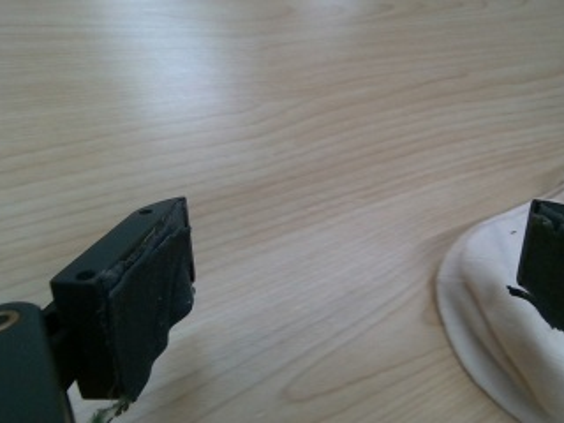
- quick check: the cloth seen at (x=480, y=309) or pixel (x=467, y=157) closer to cam?
= cloth seen at (x=480, y=309)
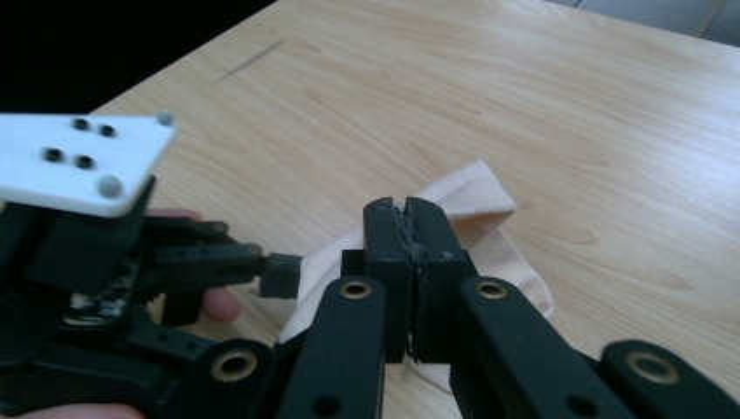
- quick check: pixel (x=180, y=187) or pixel (x=201, y=238) closer to cam?
= pixel (x=201, y=238)
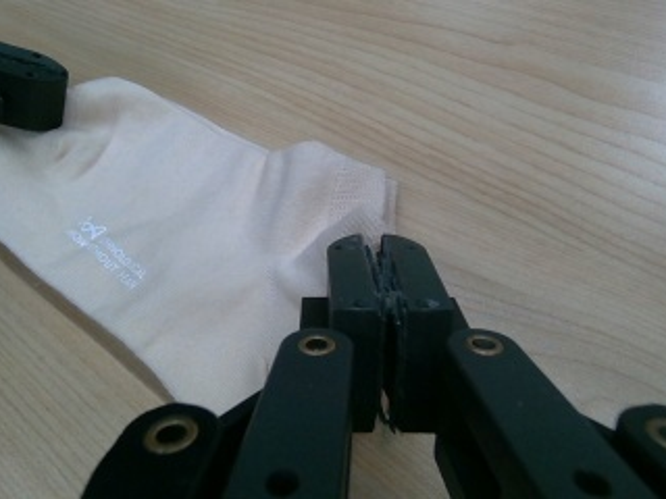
- quick check: pixel (x=342, y=366) or pixel (x=117, y=57) closer to cam?
= pixel (x=342, y=366)
